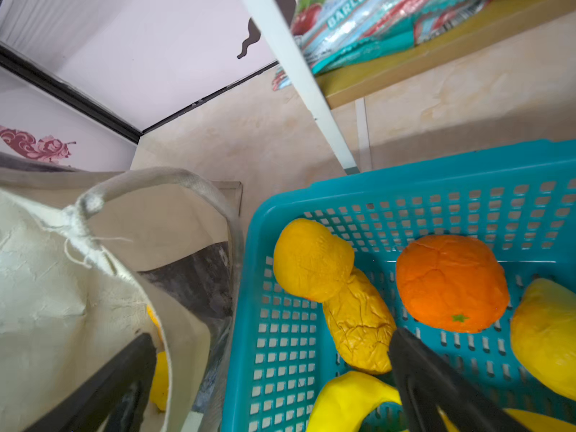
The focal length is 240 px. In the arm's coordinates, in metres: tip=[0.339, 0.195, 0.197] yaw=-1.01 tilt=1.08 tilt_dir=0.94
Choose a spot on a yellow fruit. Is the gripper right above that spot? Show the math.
Yellow fruit: pixel (312, 257)
Spot straight below the gripper: (366, 343)
Offset right in the picture: about -0.015 m
Offset up in the picture: about 0.054 m
Picture right, in the arm's axes = (cos(yaw), sin(yaw)) = (cos(-1.01), sin(-1.01)) = (0.532, -0.847)
Picture up, in the arm's axes = (-sin(yaw), cos(yaw)) = (0.847, 0.532)
Move = offset right * picture right + offset up * picture up = -0.015 * (0.532, -0.847) + 0.054 * (0.847, 0.532) = (0.038, 0.041) m
New position = tip + move = (0.339, 0.195) + (0.038, 0.041) = (0.377, 0.236) m
Length of the move = sqrt(0.038^2 + 0.041^2) = 0.056 m
Lined up (within 0.02 m)? 0.056 >= 0.02, so no
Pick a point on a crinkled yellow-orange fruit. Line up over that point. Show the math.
Crinkled yellow-orange fruit: pixel (360, 320)
Spot straight below the gripper: (366, 343)
Offset right in the picture: about -0.002 m
Offset up in the picture: about 0.015 m
Picture right, in the arm's axes = (cos(yaw), sin(yaw)) = (cos(-1.01), sin(-1.01)) = (0.532, -0.847)
Picture up, in the arm's axes = (-sin(yaw), cos(yaw)) = (0.847, 0.532)
Move = offset right * picture right + offset up * picture up = -0.002 * (0.532, -0.847) + 0.015 * (0.847, 0.532) = (0.012, 0.010) m
New position = tip + move = (0.339, 0.195) + (0.012, 0.010) = (0.351, 0.205) m
Length of the move = sqrt(0.012^2 + 0.010^2) = 0.016 m
Lined up already (within 0.02 m)? 0.016 < 0.02, so yes
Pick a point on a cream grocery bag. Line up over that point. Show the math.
Cream grocery bag: pixel (45, 335)
Spot straight below the gripper: (366, 343)
Offset right in the picture: about -0.324 m
Offset up in the picture: about 0.010 m
Picture right, in the arm's axes = (cos(yaw), sin(yaw)) = (cos(-1.01), sin(-1.01)) = (0.532, -0.847)
Picture up, in the arm's axes = (-sin(yaw), cos(yaw)) = (0.847, 0.532)
Move = offset right * picture right + offset up * picture up = -0.324 * (0.532, -0.847) + 0.010 * (0.847, 0.532) = (-0.164, 0.280) m
New position = tip + move = (0.339, 0.195) + (-0.164, 0.280) = (0.175, 0.475) m
Length of the move = sqrt((-0.164)^2 + 0.280^2) = 0.324 m
Lined up already (within 0.02 m)? 0.324 >= 0.02, so no
